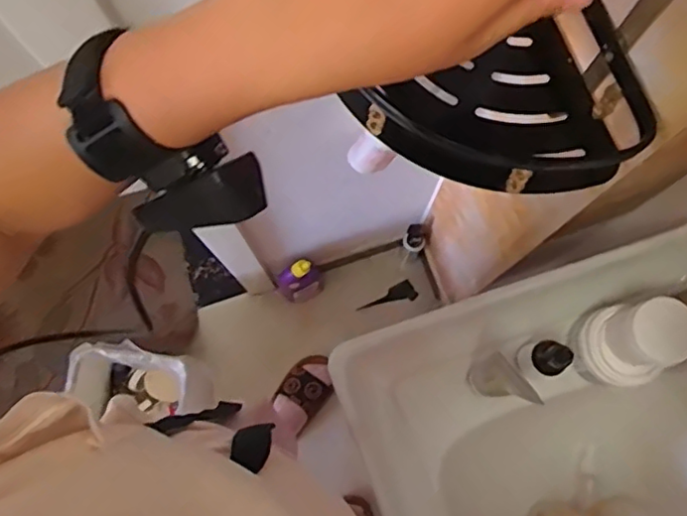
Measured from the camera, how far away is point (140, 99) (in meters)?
0.27

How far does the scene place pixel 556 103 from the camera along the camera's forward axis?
56.6 cm

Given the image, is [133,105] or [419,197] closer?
[133,105]

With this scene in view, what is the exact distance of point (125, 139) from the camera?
28.2 centimetres

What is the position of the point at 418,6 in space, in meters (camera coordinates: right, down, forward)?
(0.028, -0.093, 0.231)

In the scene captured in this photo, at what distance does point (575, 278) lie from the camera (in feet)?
2.28

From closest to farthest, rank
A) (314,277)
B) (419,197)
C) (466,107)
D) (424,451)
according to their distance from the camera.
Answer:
(466,107)
(424,451)
(419,197)
(314,277)

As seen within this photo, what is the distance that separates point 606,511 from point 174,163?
70.0 centimetres

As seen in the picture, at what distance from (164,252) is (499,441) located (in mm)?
960

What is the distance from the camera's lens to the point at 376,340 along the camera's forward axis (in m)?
0.68

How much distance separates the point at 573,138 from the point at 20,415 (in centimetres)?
48.2

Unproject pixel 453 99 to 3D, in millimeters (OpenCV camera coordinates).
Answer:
(99, -142, 564)

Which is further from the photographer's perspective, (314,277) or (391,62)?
(314,277)

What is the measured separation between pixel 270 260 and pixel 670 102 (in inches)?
34.95

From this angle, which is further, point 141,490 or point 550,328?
point 550,328

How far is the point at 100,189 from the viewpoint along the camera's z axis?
333 millimetres

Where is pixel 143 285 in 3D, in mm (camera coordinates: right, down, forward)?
(-458, 63, 1437)

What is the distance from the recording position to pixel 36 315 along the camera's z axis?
4.563 feet

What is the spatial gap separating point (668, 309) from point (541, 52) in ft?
0.87

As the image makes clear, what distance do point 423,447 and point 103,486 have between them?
1.467 ft

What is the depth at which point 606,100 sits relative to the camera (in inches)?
21.26

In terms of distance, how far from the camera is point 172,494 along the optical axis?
300 millimetres

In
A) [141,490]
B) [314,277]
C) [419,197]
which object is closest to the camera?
[141,490]
